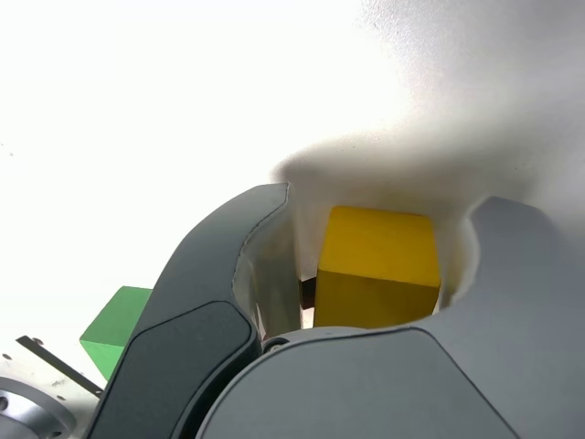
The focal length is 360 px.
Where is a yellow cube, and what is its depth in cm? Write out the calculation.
Location: (377, 265)
Endpoints: (318, 265), (438, 271)
Apparent size = sqrt((438 - 318)**2 + (271 - 265)**2) = 120 px
Actual size ~ 4.0 cm
Depth = focal length * actual size / apparent size = 360 * 4.0 / 120 = 12.0 cm
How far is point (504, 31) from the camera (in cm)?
10.3
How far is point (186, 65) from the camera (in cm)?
12.9
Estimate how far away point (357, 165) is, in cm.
13.7
